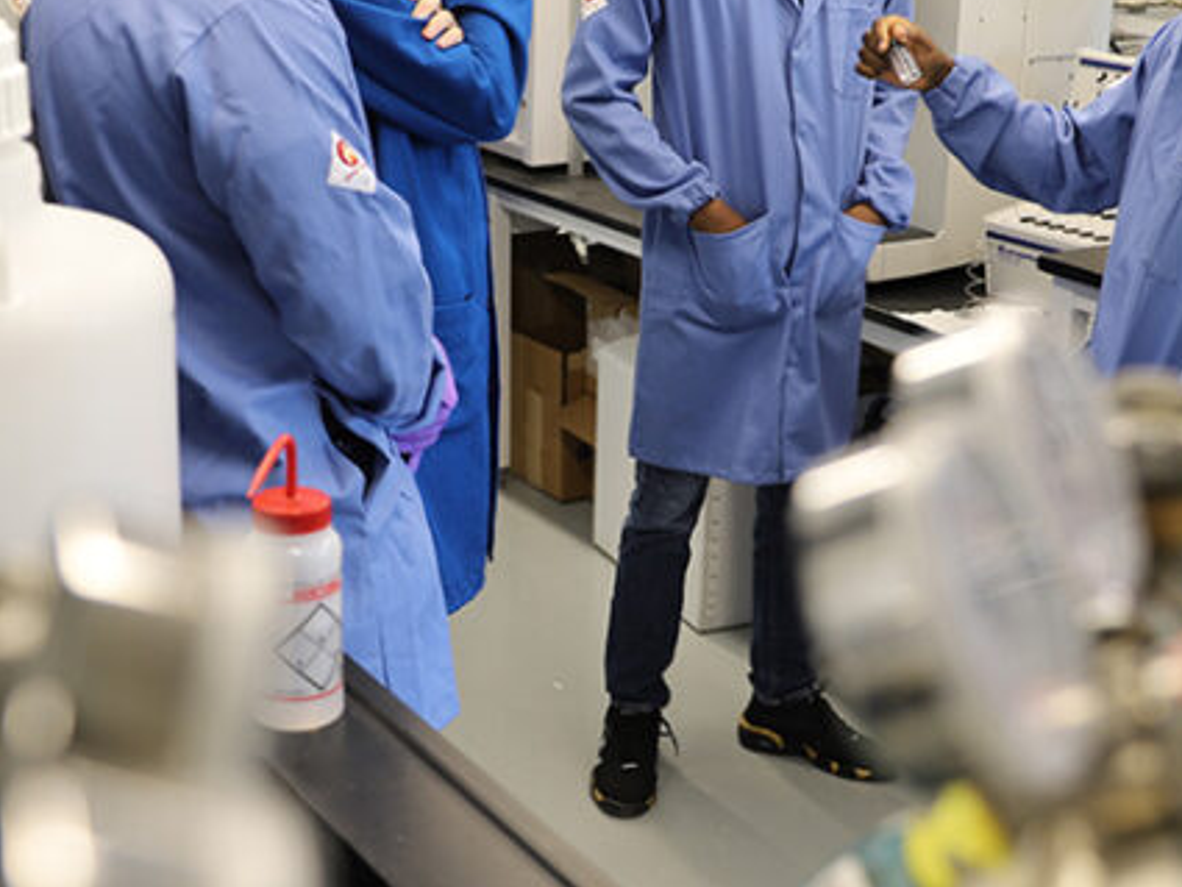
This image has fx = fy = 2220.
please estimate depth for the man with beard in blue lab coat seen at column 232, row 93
~2.14m
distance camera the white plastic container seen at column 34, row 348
~1.43m
